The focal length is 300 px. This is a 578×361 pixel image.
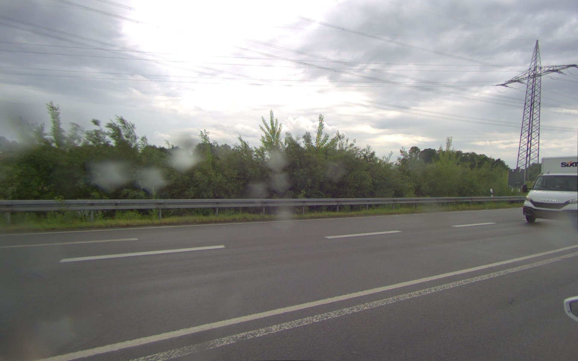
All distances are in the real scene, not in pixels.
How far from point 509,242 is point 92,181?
14.9 m

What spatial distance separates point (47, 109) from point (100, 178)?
573 cm

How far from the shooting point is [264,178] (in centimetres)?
1848

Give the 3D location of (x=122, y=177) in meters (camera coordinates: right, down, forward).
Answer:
(-7.84, -0.24, 13.80)

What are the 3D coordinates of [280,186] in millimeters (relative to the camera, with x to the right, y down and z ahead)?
(-639, 246, 17419)

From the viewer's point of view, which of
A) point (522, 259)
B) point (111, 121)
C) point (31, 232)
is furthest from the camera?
point (111, 121)

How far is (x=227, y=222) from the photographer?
10.0m

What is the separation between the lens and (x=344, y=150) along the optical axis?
18834mm

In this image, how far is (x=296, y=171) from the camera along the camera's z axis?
58.5 ft

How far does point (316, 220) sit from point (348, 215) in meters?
2.33

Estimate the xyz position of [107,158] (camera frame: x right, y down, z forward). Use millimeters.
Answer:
(-8213, -1033, 13258)

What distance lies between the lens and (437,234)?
8.79 m

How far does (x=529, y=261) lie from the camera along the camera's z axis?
5875 millimetres

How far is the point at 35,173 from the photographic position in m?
12.3

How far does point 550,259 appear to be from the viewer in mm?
6033

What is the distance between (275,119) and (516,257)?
1638cm

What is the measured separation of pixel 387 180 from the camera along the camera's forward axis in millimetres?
21696

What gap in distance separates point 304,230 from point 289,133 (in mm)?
11710

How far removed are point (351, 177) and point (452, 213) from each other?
6537mm

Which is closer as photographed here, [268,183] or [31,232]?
[31,232]

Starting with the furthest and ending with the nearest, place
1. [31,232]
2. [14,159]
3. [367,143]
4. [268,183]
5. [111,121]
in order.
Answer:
[367,143] > [268,183] > [111,121] > [14,159] > [31,232]

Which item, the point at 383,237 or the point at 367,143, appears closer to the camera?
the point at 383,237

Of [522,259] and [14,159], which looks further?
[14,159]
